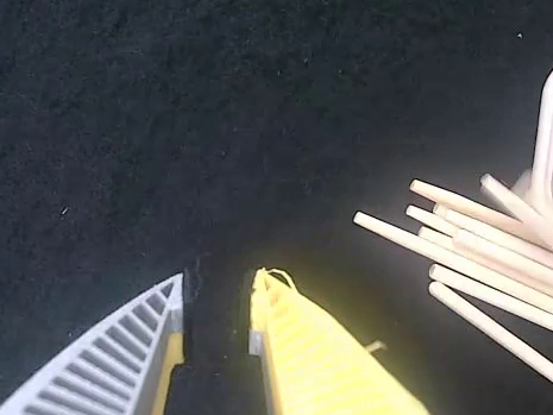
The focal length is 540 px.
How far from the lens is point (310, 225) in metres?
0.20

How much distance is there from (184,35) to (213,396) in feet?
0.44

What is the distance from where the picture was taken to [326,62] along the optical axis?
0.21 m

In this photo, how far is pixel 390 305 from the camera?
0.667 feet

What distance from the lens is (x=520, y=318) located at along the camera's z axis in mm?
207

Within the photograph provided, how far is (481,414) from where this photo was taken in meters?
0.20

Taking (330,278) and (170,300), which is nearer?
(170,300)

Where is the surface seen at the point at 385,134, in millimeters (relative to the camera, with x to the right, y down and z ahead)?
(42, -28, 210)

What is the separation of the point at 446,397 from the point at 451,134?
98 mm

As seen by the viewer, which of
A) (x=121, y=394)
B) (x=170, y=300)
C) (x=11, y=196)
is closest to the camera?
(x=121, y=394)

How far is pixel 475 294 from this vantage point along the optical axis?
0.21 meters

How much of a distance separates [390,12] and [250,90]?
63mm

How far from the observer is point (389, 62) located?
213mm

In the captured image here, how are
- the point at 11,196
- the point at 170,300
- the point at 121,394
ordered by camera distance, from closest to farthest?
the point at 121,394
the point at 170,300
the point at 11,196

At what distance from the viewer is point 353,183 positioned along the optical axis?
0.21m

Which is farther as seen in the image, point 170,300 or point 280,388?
point 170,300

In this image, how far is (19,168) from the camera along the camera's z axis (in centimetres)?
19.2

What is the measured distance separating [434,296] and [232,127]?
0.322 ft

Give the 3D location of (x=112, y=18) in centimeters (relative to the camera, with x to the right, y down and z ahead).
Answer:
(-6.2, -7.1, 20.1)

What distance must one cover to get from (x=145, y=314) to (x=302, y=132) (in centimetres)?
11.1

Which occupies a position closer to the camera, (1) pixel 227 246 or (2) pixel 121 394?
(2) pixel 121 394

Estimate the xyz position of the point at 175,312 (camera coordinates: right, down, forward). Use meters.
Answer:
(-0.022, 0.023, 0.117)
